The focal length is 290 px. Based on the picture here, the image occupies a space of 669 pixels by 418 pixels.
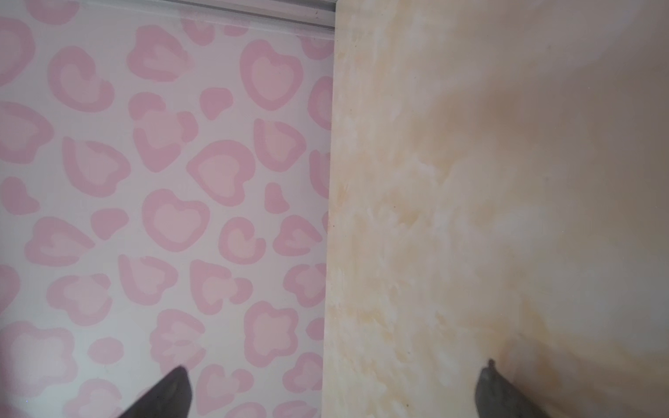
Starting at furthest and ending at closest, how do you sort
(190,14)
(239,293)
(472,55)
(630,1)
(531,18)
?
(239,293) → (190,14) → (472,55) → (531,18) → (630,1)

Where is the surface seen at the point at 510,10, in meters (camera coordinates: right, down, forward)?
(0.055, -0.058, 0.095)

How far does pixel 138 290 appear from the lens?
1.134 feet

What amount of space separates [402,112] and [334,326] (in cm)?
19.9

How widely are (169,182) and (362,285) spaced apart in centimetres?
25.8

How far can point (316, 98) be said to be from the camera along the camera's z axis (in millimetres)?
369

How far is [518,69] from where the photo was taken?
9.1 cm

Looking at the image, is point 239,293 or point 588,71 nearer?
point 588,71

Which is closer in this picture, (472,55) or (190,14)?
(472,55)

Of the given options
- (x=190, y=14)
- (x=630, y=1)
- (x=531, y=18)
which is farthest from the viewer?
(x=190, y=14)

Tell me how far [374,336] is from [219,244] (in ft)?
0.802

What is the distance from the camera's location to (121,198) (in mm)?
327

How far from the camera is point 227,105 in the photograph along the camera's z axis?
34.3 centimetres

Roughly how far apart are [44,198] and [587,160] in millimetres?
436

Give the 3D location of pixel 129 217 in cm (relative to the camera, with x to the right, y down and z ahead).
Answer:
(-23.3, 1.0, 33.2)

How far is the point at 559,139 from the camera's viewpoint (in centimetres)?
7.9

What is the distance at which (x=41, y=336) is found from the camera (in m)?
0.324

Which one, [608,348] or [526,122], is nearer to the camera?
[608,348]

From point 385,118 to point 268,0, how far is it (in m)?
0.230

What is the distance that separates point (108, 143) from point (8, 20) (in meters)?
0.125

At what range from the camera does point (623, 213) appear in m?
0.066

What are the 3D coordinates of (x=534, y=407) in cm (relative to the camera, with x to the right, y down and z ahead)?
(5.0, 4.6, 7.3)

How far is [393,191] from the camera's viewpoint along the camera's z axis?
6.68 inches
